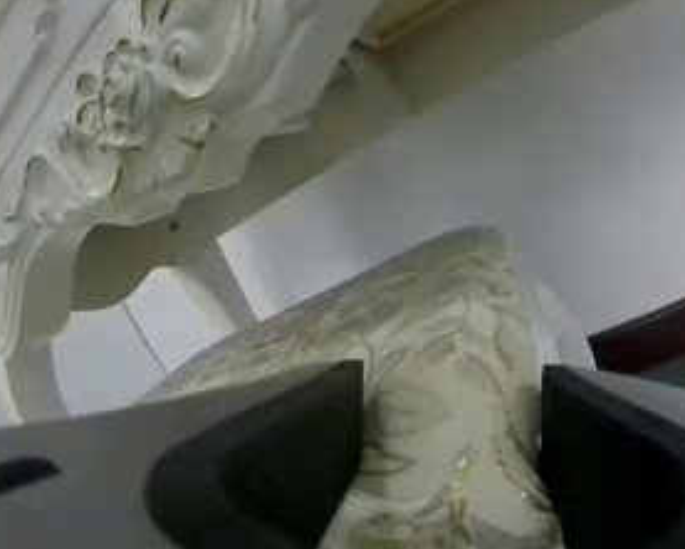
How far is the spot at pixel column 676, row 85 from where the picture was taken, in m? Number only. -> 0.263
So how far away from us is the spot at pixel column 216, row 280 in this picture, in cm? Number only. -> 65.6
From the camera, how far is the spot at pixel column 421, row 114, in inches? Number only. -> 16.6
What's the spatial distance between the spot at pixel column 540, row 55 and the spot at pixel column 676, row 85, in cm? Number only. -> 16.8
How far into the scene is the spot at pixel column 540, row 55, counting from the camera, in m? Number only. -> 0.322
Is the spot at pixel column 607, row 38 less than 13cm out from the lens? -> no
